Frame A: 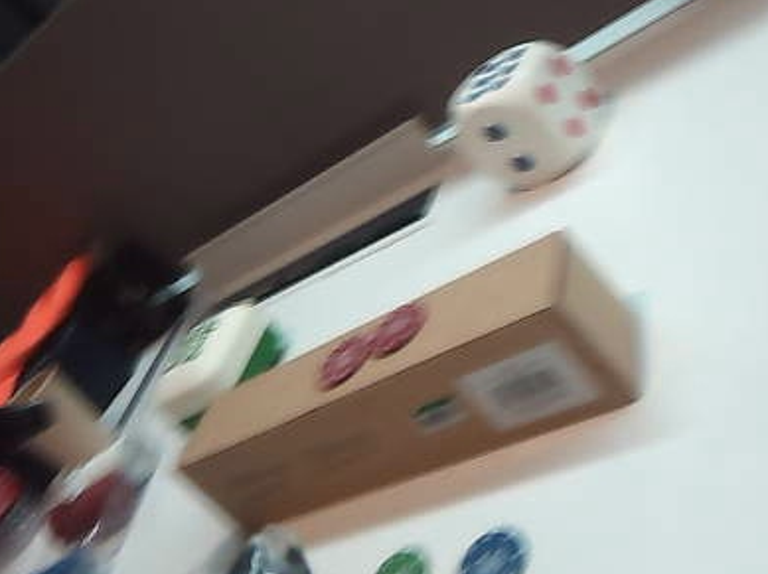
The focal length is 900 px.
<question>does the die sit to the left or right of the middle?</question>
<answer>Right</answer>
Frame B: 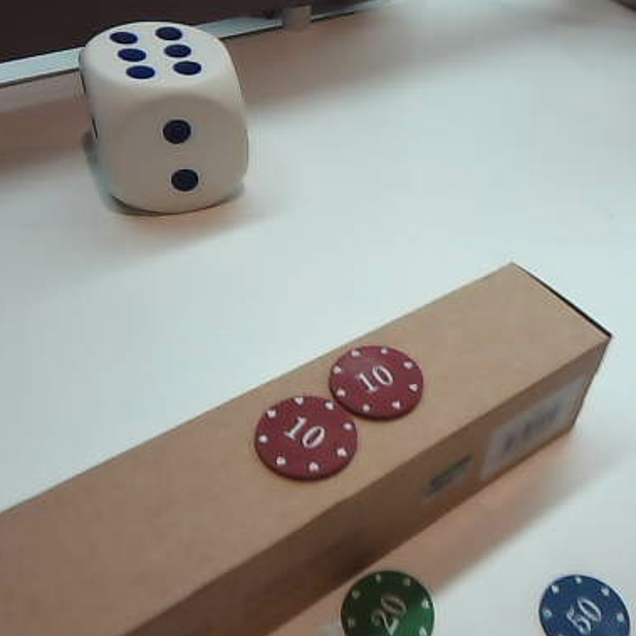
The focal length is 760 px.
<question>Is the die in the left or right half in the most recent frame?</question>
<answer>Left</answer>
